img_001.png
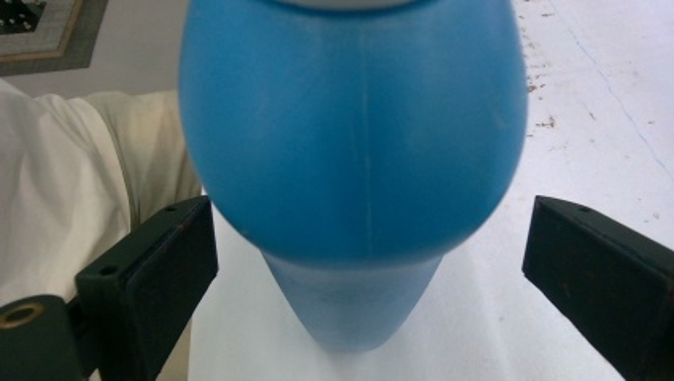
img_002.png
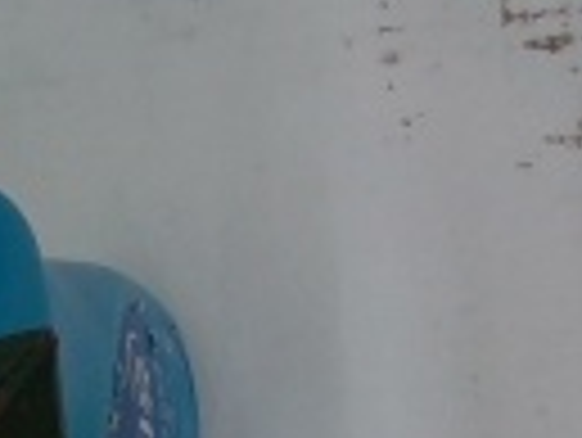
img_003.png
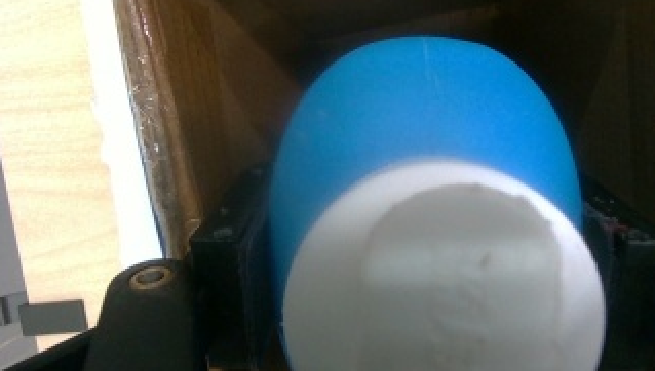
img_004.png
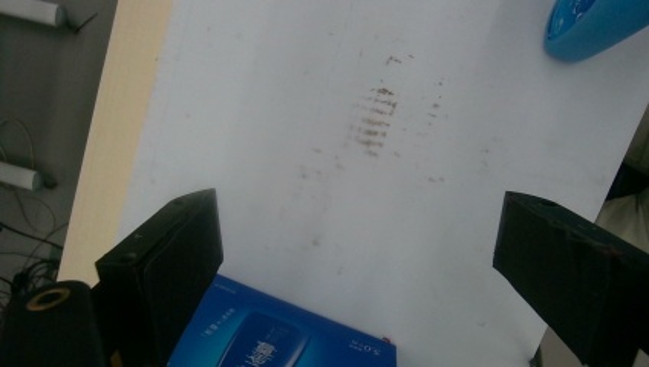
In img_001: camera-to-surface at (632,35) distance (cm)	28.7
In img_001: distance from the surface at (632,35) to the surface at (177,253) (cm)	38.1
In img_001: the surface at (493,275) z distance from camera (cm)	19.6
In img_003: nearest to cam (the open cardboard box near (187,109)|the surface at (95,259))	open cardboard box near (187,109)
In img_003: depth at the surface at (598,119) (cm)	10.9
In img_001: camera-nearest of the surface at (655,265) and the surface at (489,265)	surface at (655,265)
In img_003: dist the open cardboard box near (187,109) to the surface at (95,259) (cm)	25.5
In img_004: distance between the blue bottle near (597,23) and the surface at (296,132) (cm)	27.2
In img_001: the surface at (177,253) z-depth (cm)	7.5
